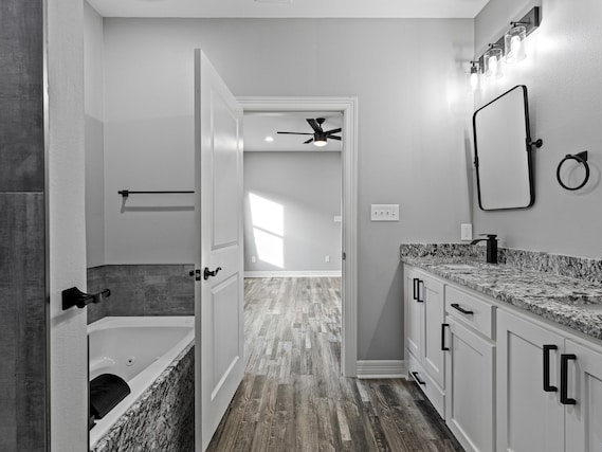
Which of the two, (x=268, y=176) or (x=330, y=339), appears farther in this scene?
(x=268, y=176)

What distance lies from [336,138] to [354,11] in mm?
2942

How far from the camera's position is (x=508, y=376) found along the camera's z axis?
1.37 m

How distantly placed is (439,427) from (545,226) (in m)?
1.23

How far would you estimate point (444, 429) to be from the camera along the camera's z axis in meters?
2.05

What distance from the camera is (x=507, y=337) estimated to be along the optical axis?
4.54ft

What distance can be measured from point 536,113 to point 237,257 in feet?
6.46

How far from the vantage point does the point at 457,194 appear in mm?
2791

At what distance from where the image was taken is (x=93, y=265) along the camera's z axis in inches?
102

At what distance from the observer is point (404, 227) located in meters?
2.80

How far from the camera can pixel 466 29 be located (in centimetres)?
276

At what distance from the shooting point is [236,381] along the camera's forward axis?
8.21 ft

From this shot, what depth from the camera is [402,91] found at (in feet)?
9.09

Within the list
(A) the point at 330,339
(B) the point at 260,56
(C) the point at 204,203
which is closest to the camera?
(C) the point at 204,203

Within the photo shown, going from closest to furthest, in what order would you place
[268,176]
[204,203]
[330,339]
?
[204,203] → [330,339] → [268,176]

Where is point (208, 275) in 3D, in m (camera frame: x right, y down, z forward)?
(-0.45, 0.25, 1.91)

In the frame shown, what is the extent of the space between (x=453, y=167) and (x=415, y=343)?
1283mm

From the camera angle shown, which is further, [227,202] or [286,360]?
[286,360]

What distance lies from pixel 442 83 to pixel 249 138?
425cm

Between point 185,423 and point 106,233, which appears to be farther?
point 106,233

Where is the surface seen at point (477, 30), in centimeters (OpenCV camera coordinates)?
(127, -140, 272)

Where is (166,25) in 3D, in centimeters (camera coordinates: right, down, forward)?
(-95, -142, 276)

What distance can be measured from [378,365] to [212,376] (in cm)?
131
